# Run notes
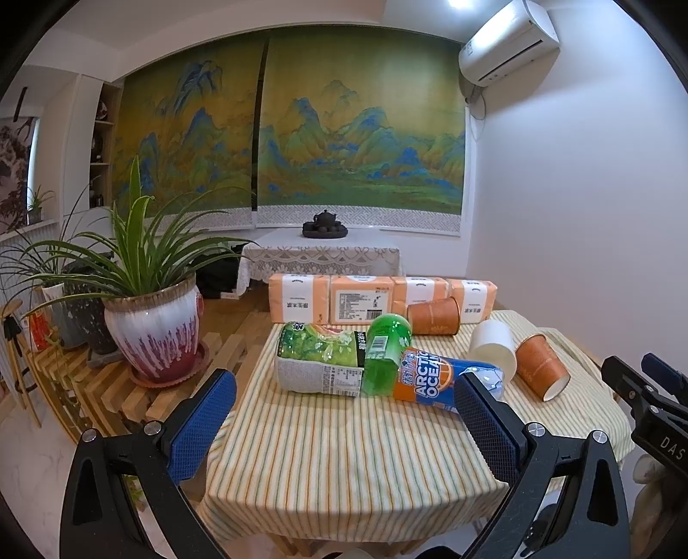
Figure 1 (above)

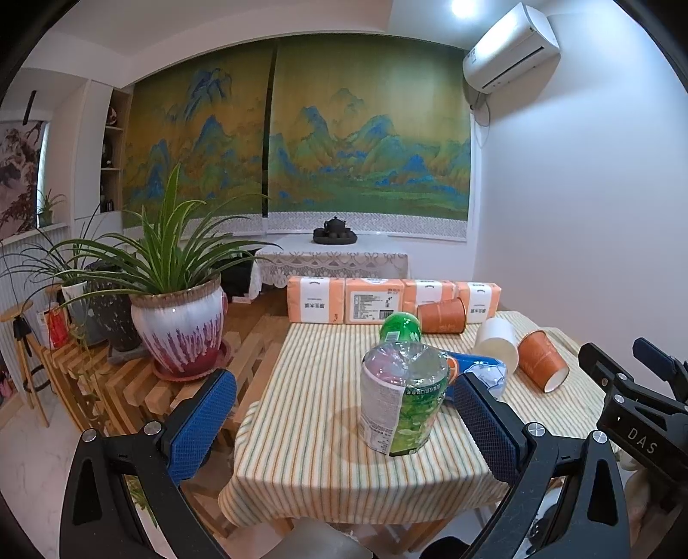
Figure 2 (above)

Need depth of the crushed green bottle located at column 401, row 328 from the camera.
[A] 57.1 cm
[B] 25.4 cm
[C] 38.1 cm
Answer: [C]
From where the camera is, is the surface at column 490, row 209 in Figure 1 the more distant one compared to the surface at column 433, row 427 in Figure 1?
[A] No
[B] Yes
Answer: [B]
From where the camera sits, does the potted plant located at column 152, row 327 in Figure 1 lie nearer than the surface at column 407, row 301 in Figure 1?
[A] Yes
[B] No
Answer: [A]
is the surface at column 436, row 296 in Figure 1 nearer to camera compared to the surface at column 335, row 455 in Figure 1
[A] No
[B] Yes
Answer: [A]
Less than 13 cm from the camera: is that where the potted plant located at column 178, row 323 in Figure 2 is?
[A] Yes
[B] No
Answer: [B]
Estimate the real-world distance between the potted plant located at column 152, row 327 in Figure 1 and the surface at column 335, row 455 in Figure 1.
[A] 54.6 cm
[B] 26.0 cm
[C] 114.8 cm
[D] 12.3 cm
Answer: [B]
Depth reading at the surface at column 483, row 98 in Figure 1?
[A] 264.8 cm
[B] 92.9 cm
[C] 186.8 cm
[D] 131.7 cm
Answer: [D]
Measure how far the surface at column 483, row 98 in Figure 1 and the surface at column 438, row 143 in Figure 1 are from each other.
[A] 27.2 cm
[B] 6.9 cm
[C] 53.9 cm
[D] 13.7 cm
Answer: [C]
